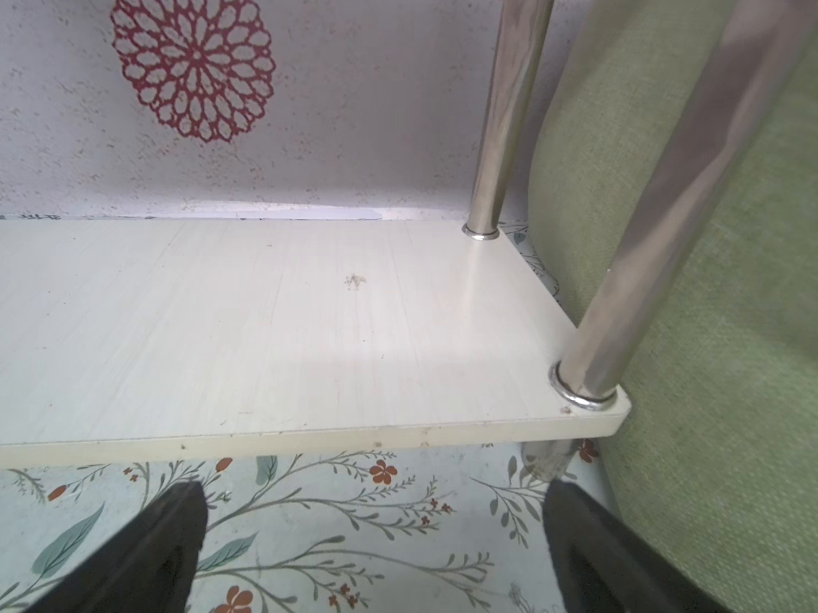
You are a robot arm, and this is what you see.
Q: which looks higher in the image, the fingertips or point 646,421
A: Point 646,421
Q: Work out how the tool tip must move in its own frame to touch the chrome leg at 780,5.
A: Right: 10.6 centimetres / up: 10.9 centimetres / forward: 5.6 centimetres
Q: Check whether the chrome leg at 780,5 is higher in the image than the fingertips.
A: Yes
